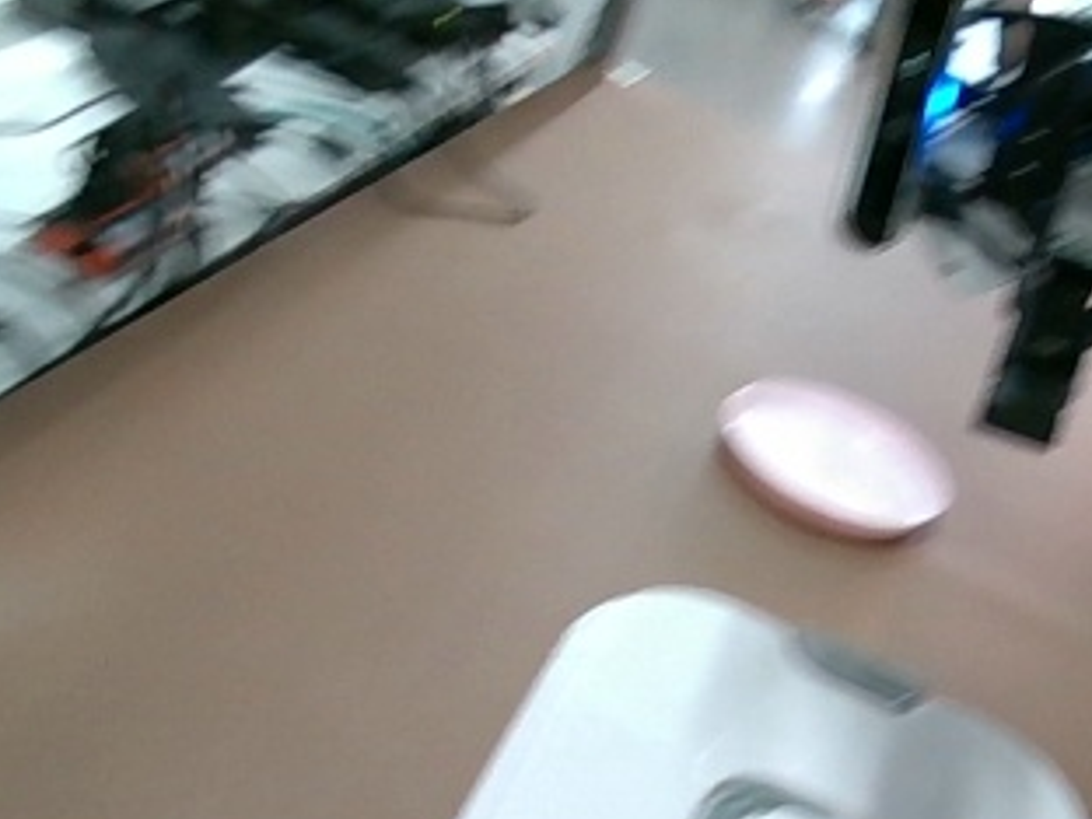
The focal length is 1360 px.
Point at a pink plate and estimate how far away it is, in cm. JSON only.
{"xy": [827, 460], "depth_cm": 104.2}
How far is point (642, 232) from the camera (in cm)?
131.1
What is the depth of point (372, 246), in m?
1.08
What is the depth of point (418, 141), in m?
1.24
